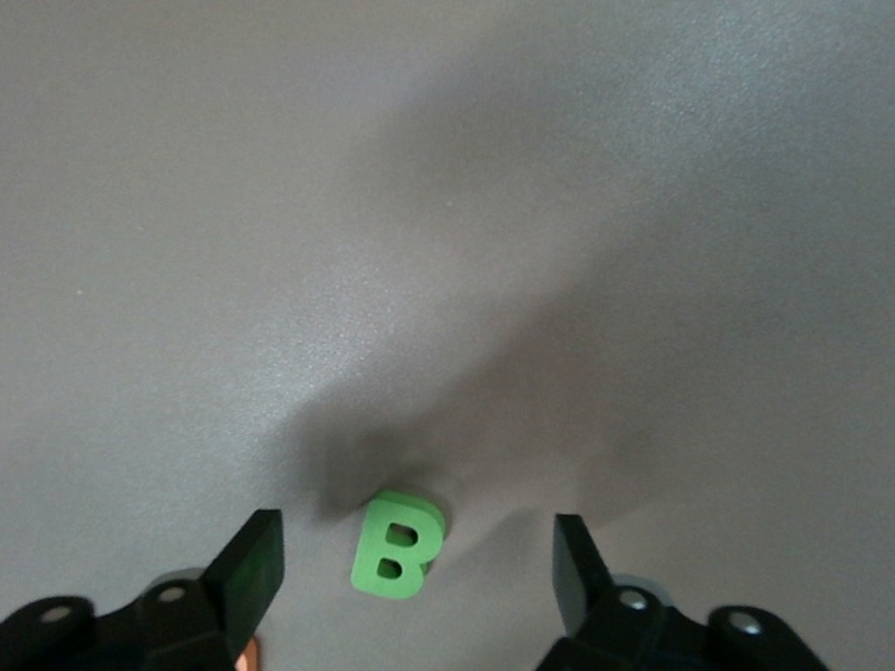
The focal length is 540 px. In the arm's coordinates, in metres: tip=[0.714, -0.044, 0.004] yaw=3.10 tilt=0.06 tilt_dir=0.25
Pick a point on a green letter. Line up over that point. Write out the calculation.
Green letter: at (397, 544)
Where the gripper would land: (418, 545)
Error right in the image ≈ -0.007 m
Error up in the image ≈ 0.000 m
Image right, in the arm's axes = (cos(yaw), sin(yaw)) = (cos(3.10), sin(3.10)) = (-0.999, 0.042)
Image up, in the arm's axes = (-sin(yaw), cos(yaw)) = (-0.042, -0.999)
Move = error right × image right + error up × image up = -0.007 × (-0.999, 0.042) + 0.000 × (-0.042, -0.999) = (0.007, 0.000) m
Goal = tip + move = (0.714, -0.044) + (0.007, 0.000) = (0.721, -0.044) m
Distance to move = √(0.007² + 0.000²) = 0.007 m
Lined up before the move (within 0.02 m)? 0.007 < 0.02, so yes
